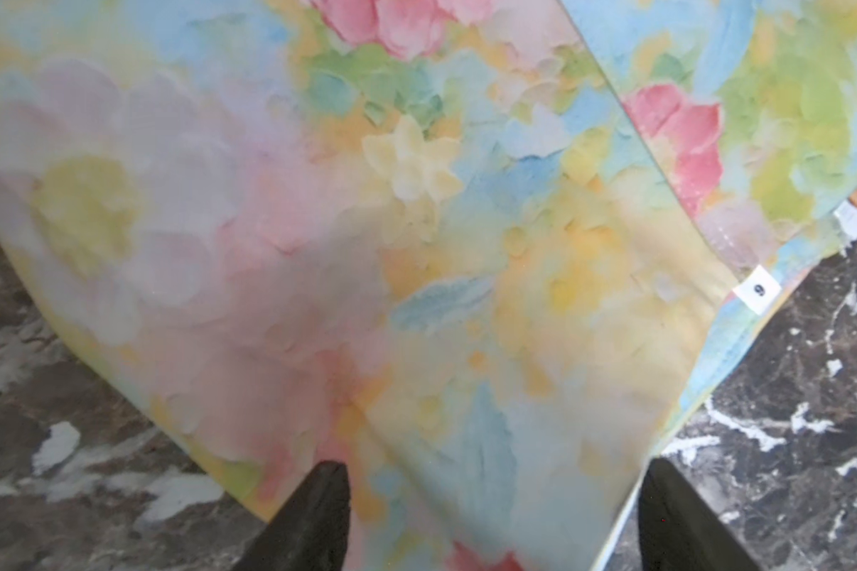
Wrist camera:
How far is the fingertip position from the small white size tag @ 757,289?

9.2 centimeters

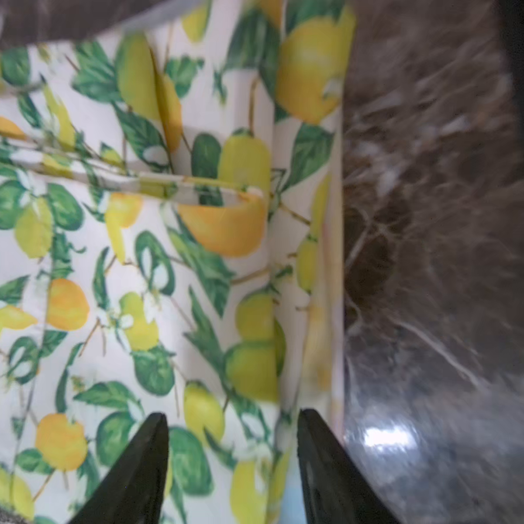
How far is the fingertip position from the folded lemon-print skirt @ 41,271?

9.7 centimeters

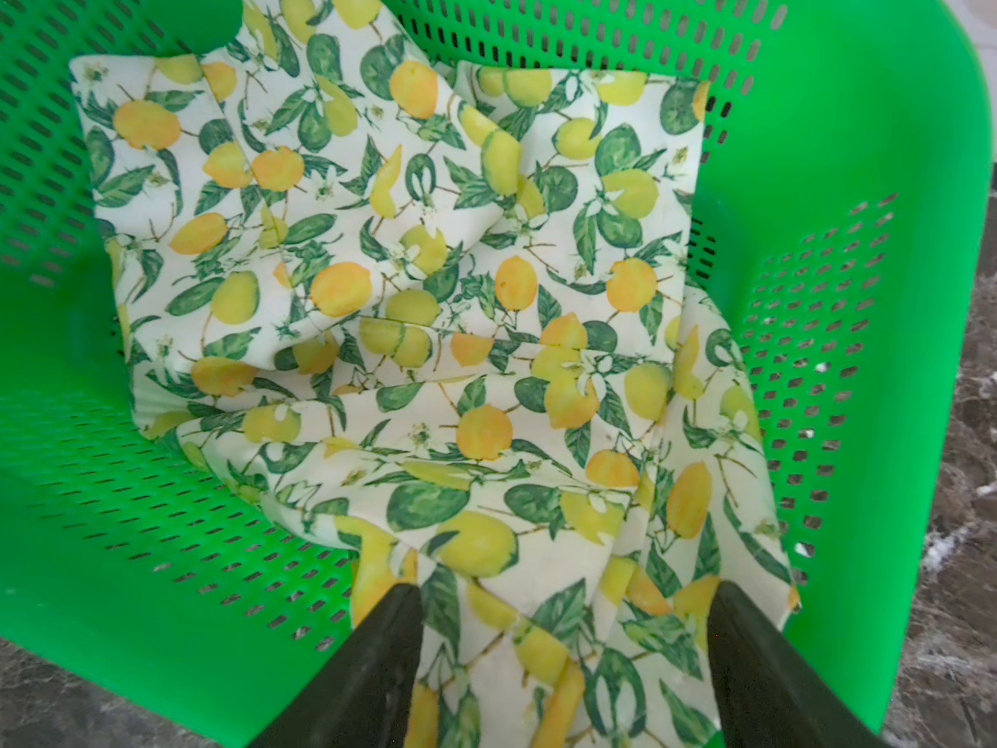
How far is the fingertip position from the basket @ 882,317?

11.8 centimeters

